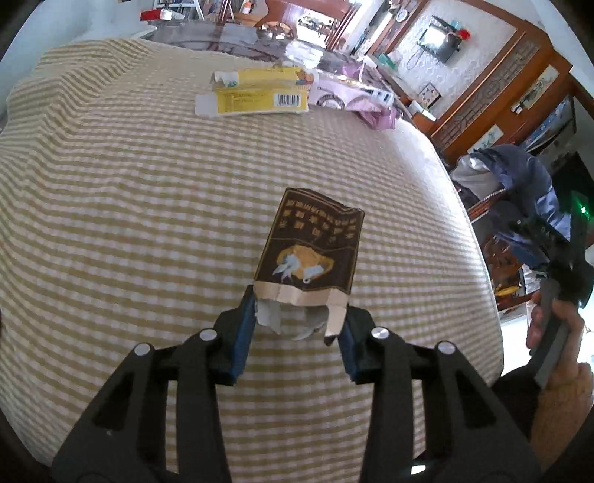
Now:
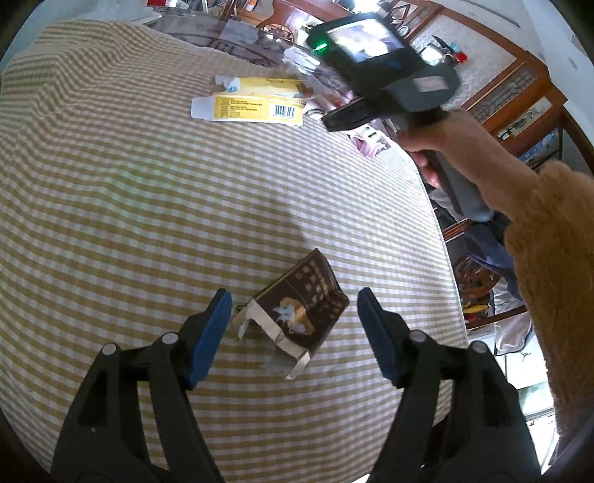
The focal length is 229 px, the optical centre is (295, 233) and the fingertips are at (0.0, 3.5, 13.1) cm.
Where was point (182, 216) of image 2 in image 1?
[192, 206]
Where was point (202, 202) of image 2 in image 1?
[212, 191]
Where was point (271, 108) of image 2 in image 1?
[274, 98]
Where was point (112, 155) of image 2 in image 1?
[121, 158]
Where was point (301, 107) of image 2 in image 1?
[305, 94]
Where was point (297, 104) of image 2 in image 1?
[301, 91]
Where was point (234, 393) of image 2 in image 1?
[251, 383]
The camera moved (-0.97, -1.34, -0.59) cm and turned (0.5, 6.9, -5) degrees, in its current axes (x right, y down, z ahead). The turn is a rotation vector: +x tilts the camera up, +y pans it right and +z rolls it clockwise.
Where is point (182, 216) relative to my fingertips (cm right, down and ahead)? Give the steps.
Match in image 1: (192, 206)
Lens distortion: too large to triangulate
Depth ≈ 14.9 cm
Right of the camera ≈ -8.0 cm
Down from the camera ≈ -1.2 cm
Offset = (right, down, depth) - fingertips = (-8.0, -1.2, 14.9) - (0.0, 3.5, 13.1) = (-8.0, -4.7, 1.8) cm
Between the fingers? no
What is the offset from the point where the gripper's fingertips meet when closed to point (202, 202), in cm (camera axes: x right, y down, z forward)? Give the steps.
Match in image 1: (212, 191)
Lens distortion: small
Without the rotation = (212, 191) rotated by (-0.5, -6.9, 5) degrees = (184, 182)
Parallax in y = 182 - 202 = -20 px
Pixels from centre = 182 - 233 = -51 px
Depth = (focal length · move down - pixels from centre · move ahead) / parallax = (229 · (-1.34) - (-51) · (-0.59)) / (-20) = (-306.86 - 30.09) / (-20) = -336.95 / (-20) = 16.8 cm
Right of the camera ≈ -7.3 cm
Down from the camera ≈ -2.5 cm
Offset = (right, down, depth) - fingertips = (-7.3, -2.5, 16.8) - (0.0, 3.5, 13.1) = (-7.3, -6.0, 3.7) cm
Between the fingers? no
